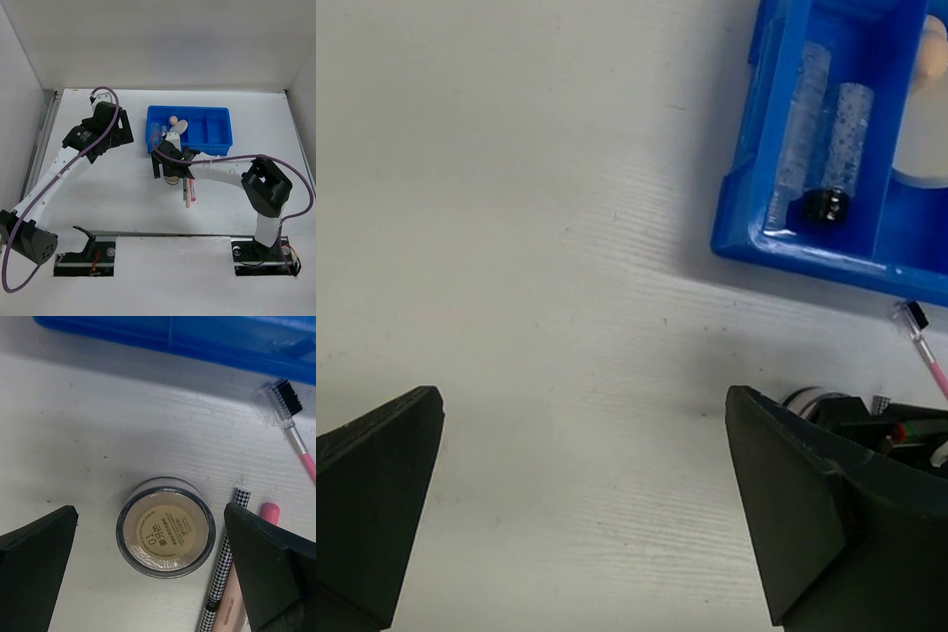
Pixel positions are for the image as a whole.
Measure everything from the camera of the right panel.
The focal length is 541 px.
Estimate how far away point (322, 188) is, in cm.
34.9
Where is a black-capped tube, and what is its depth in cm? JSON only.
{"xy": [838, 151], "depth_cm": 34.8}
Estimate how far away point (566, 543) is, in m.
0.383
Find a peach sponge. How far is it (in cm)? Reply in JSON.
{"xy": [936, 47], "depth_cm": 33.5}
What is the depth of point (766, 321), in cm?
38.8
